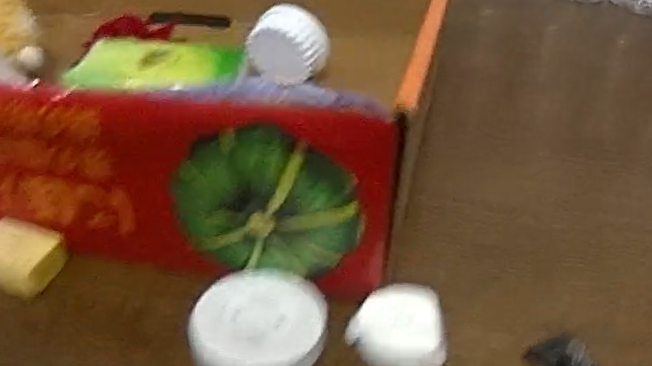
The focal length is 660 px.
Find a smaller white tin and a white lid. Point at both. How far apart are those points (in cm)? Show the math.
Smaller white tin: pixel (397, 328), depth ≈ 19.7 cm
White lid: pixel (287, 43), depth ≈ 31.3 cm
Difference in the image plane ≈ 13.1 cm
Depth difference = 31.3 − 19.7 = 11.6 cm
Total distance = √(difference in the image plane² + depth difference²) = √(13.1² + 11.6²) = 17.5 cm
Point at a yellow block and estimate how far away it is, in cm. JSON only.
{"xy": [15, 257], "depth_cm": 20.2}
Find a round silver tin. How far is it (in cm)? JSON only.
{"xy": [256, 328], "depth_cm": 19.2}
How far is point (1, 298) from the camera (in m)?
0.200
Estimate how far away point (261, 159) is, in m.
0.182
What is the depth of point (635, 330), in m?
0.216
